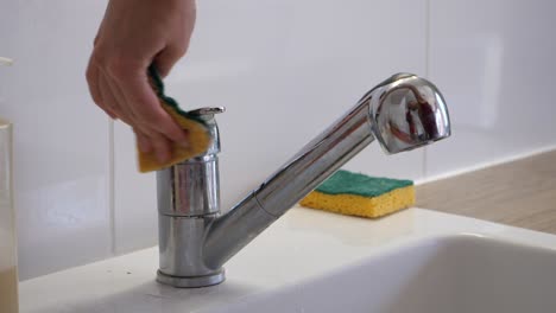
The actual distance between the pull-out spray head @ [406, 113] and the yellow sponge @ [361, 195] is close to 288 millimetres.
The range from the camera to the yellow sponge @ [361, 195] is 1304 millimetres.
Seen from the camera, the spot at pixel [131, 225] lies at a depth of 1217 millimetres.
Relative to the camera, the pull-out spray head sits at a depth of 1023 millimetres.
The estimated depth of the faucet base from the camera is 1120 millimetres.
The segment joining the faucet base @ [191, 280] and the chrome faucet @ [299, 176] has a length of 119 millimetres.
